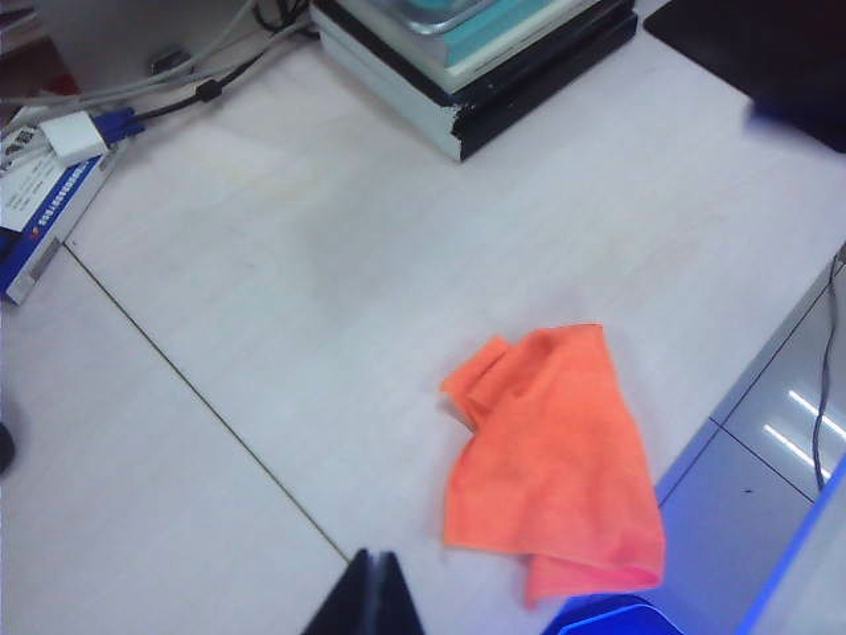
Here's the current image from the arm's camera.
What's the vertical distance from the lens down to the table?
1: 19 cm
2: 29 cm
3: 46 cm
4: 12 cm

3

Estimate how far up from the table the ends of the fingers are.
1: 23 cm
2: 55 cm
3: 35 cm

3

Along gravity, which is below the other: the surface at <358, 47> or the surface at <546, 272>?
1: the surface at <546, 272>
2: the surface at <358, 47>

1

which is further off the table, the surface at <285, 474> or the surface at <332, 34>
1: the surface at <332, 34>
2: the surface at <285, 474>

1

